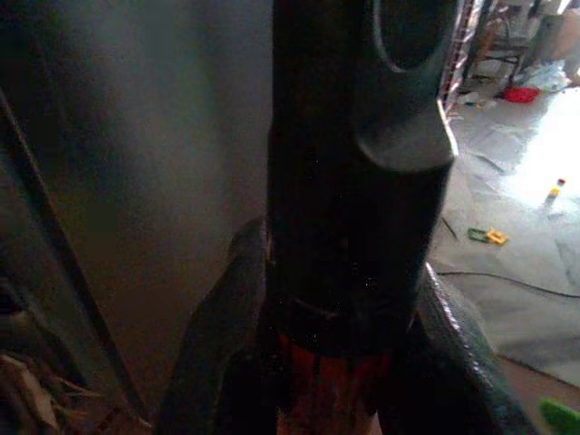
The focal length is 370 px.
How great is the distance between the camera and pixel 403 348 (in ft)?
0.206

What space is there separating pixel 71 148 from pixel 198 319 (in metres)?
0.444

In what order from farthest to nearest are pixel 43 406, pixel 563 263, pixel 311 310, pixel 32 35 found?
pixel 563 263 → pixel 43 406 → pixel 32 35 → pixel 311 310

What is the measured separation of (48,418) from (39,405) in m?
0.039

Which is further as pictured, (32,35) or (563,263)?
(563,263)

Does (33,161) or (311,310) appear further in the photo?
(33,161)

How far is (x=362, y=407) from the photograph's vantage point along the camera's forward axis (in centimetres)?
6.8

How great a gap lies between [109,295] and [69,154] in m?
0.225

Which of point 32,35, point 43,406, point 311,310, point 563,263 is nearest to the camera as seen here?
point 311,310

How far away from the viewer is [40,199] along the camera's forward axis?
0.419 metres

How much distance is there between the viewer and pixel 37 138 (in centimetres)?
38.9

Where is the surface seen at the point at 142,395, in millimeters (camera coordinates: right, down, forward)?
(-291, 338, 706)

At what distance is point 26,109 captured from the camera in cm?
37.0

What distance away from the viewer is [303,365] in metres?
0.064

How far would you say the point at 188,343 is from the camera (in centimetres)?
6.0

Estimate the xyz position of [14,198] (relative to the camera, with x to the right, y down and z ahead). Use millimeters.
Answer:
(-321, -25, 419)

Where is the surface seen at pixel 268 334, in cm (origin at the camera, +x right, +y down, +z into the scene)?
(-0.4, 2.0, 6.4)

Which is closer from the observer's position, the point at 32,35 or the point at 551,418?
the point at 32,35

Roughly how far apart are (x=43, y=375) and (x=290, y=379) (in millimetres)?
842

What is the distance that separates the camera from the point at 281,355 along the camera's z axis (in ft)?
0.217

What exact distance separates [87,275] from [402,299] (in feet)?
1.777

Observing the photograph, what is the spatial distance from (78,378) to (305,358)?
0.890 meters

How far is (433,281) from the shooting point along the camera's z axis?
65mm
